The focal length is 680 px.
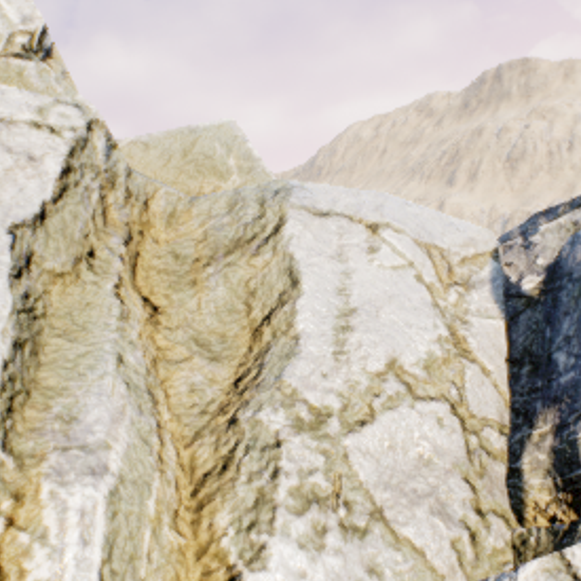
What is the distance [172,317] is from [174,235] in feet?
3.98

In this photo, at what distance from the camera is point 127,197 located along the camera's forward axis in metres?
7.54

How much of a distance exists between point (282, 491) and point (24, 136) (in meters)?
4.00

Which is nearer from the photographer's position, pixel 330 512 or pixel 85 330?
pixel 330 512

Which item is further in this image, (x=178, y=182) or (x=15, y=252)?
(x=178, y=182)

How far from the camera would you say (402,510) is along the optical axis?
5605 millimetres

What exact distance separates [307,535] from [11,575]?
209 centimetres

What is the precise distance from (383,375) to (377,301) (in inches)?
40.7

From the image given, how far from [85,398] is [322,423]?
6.43 ft

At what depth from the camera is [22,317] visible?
5295mm

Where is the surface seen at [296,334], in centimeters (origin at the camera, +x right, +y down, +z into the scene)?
(9, 44, 645)

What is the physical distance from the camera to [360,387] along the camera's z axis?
20.5 feet

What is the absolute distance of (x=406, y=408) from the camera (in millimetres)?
6381

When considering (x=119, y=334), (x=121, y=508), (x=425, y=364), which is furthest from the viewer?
(x=425, y=364)

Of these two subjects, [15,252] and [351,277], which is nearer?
[15,252]

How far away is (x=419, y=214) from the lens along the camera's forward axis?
885 centimetres

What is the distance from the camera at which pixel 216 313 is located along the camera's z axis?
23.5 ft

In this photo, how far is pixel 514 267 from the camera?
881 cm

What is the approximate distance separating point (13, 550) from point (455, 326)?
521 cm

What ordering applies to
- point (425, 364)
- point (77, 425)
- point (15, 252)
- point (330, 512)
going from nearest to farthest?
point (77, 425) → point (330, 512) → point (15, 252) → point (425, 364)

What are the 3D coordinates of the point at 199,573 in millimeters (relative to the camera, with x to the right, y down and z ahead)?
(-633, 2049, 4842)

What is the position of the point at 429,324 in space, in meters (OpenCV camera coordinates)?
(1.57, 0.39, 7.34)

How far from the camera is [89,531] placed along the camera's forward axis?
4087mm
